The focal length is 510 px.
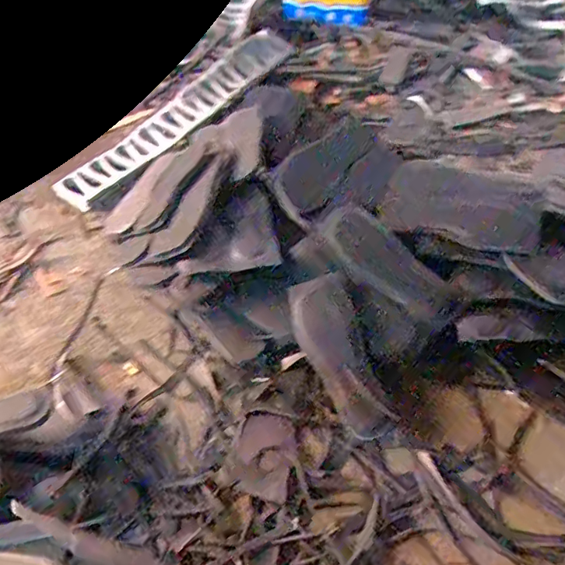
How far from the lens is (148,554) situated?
580 mm

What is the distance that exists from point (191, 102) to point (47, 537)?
870 mm

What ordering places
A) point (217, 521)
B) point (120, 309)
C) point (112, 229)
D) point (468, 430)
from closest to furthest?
point (217, 521) < point (468, 430) < point (120, 309) < point (112, 229)

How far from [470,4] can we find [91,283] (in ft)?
4.419

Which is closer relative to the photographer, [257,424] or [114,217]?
[257,424]

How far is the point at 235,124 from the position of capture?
1.025 metres

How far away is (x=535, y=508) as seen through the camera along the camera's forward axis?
63.7 centimetres

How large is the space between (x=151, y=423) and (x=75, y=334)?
205 mm

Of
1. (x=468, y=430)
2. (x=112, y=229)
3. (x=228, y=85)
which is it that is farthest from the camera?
(x=228, y=85)

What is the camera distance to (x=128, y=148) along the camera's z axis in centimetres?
105.1

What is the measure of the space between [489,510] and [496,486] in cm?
3.3

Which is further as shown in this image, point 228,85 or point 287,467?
point 228,85

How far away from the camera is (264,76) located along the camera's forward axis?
1119mm

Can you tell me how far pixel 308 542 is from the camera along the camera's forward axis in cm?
60.0

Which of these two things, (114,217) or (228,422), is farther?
(114,217)

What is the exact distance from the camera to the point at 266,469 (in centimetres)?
66.4

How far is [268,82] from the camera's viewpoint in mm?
1107

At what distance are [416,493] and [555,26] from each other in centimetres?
127.6

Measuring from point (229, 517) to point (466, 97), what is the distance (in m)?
1.051

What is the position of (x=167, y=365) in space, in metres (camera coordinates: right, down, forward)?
(-0.172, 0.124, 0.761)

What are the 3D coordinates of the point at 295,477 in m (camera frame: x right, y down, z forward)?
(0.016, 0.250, 0.653)

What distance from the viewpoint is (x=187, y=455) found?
26.56 inches

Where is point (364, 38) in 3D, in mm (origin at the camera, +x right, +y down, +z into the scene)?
(204, -606, 1262)
